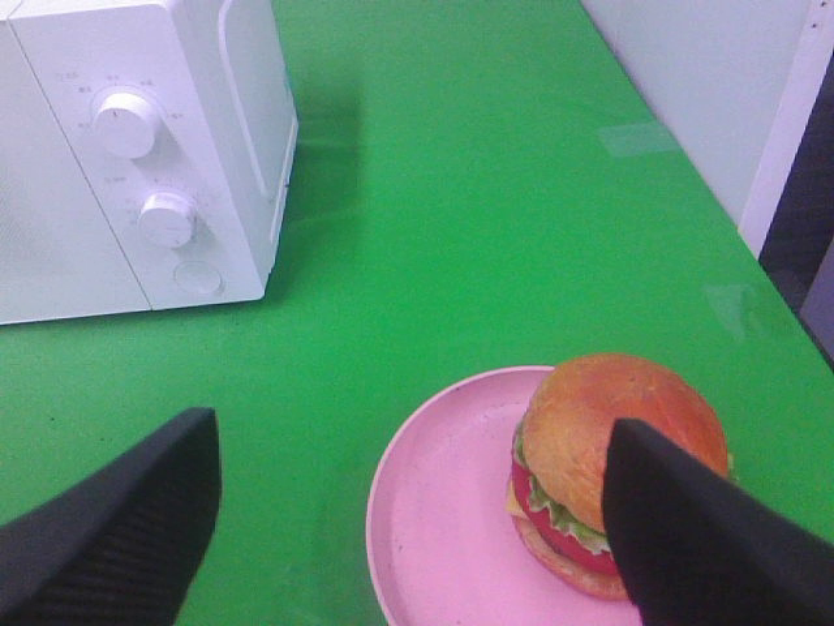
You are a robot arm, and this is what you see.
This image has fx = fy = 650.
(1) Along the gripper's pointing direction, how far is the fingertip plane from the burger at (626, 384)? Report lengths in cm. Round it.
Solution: 19 centimeters
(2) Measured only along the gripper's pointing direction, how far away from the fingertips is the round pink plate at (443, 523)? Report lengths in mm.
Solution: 218 millimeters
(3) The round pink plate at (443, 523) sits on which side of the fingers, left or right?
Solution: Right
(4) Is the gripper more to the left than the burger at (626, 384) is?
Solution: Yes
